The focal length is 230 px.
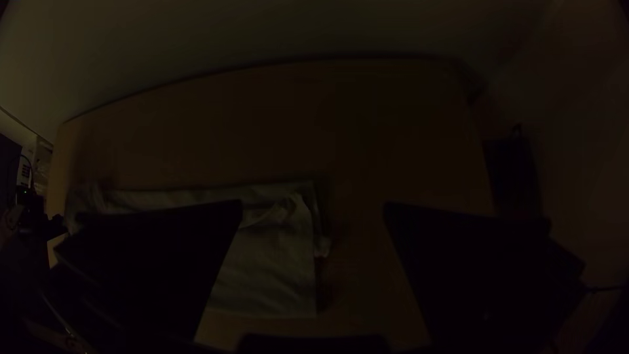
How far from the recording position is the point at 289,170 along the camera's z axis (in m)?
0.317

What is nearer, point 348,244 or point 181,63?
point 348,244

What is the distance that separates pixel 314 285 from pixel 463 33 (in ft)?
1.718

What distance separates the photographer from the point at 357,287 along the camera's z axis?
0.262m

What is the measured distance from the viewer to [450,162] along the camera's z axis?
311 millimetres

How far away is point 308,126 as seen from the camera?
0.337m

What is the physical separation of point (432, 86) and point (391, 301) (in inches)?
14.21

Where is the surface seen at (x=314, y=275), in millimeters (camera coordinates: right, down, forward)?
(2, 168, 268)

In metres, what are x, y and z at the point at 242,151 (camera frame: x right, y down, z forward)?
(-0.106, 0.003, 0.328)

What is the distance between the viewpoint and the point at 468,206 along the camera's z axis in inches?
11.28

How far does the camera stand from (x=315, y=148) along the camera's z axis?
0.326 meters

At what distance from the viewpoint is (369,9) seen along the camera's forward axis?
1.018 feet

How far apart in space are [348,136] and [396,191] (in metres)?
0.107

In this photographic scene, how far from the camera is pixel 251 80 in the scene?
14.59 inches

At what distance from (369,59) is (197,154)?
33.8 cm

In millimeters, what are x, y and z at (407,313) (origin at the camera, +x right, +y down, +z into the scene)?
(137, 239, 242)

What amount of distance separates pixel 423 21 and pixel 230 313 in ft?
1.897

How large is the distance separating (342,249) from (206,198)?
0.209 metres

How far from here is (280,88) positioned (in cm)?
36.2

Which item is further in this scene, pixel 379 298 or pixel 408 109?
pixel 408 109

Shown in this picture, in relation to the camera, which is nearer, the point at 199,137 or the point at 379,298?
the point at 379,298
